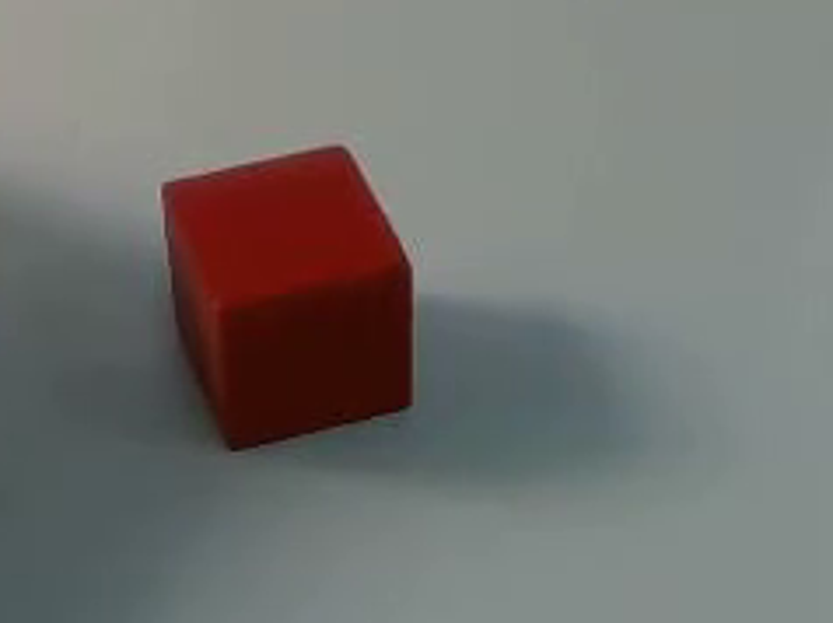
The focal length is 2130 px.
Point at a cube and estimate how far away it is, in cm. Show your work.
Location: (295, 281)
Edge pixels: (262, 161), (325, 426)
Size in pixels = sqrt((325 - 262)**2 + (426 - 161)**2) = 272 px
Physical size ~ 6.8 cm
Depth = focal length * physical size / size in pixels = 2130 * 6.8 / 272 = 53.2 cm
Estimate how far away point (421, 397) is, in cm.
54.9
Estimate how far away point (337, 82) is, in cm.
63.8
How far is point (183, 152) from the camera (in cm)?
61.6
